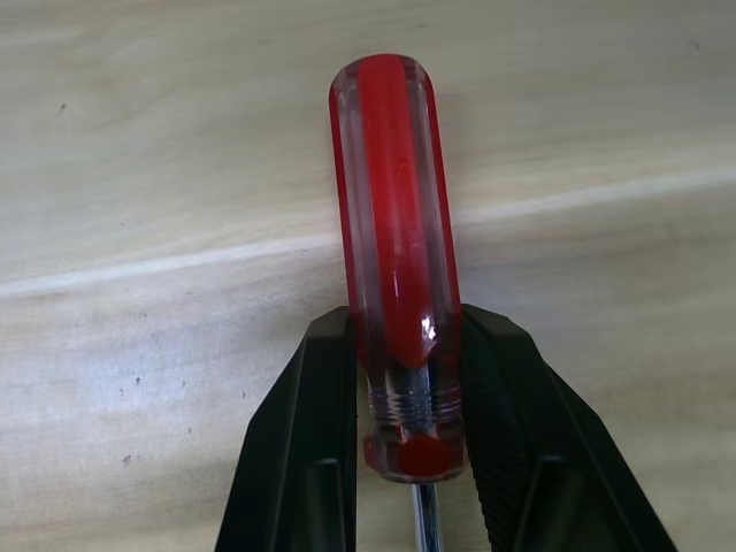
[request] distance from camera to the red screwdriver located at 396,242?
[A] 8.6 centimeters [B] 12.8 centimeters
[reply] A
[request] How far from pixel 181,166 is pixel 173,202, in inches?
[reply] 0.4 inches
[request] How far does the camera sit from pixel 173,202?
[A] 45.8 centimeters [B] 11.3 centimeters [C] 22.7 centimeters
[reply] B
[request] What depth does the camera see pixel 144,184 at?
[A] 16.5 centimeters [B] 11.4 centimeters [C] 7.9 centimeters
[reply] B
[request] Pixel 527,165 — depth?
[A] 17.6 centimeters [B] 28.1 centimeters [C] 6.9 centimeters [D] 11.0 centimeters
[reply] D
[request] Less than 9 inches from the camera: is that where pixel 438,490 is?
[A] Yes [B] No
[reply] A
